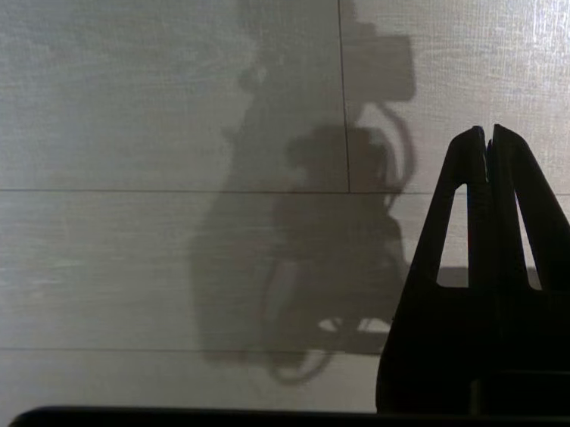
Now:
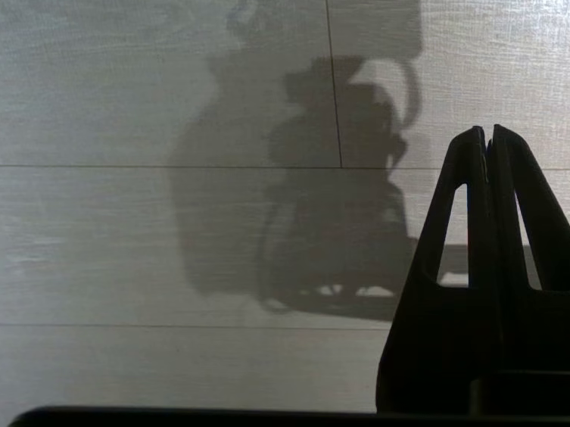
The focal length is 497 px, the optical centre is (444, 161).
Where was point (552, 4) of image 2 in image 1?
[542, 43]
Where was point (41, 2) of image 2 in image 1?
[87, 41]
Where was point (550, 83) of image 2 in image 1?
[542, 113]
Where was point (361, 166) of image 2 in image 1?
[368, 190]
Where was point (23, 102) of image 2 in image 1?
[60, 130]
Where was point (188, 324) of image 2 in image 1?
[196, 348]
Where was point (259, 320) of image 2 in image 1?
[265, 344]
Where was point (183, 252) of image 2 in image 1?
[196, 274]
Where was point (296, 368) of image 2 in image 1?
[299, 394]
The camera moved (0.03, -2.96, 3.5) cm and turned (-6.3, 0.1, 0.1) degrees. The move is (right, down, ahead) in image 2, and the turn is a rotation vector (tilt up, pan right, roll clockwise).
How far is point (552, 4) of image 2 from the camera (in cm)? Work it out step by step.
Match in image 1: (542, 43)
Lens distortion: small
With the camera's turn undone = (542, 43) rotated by (6.3, -0.1, -0.1) degrees = (544, -17)
Disparity in y = -17 - 4 = -21 px
Pixels from centre = -17 - 161 = -178 px
Depth = (focal length * move down - pixels from centre * move ahead) / disparity = (497 * (-2.96) - (-178) * 3.5) / (-21) = (-1471.12 - (-623)) / (-21) = -848.12 / (-21) = 40.4 cm
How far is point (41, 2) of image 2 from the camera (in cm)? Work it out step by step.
Match in image 1: (87, 41)
Lens distortion: small
With the camera's turn undone = (87, 41) rotated by (6.3, -0.1, -0.1) degrees = (73, -18)
Disparity in x = 73 - 41 = 32 px
Pixels from centre = 73 - 444 = -371 px
Depth = (focal length * move right - pixels from centre * move ahead) / disparity = (497 * 0.03 - (-371) * 3.5) / 32 = (14.91 - (-1298.5)) / 32 = 1313.41 / 32 = 41.0 cm
